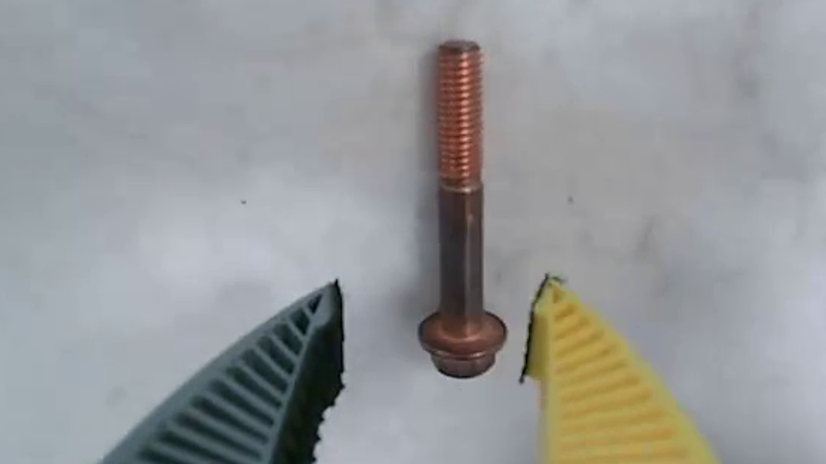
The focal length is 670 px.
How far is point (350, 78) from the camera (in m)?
0.147
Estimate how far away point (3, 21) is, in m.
0.141
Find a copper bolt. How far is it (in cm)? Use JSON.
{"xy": [460, 212], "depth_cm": 15.0}
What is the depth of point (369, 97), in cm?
14.8
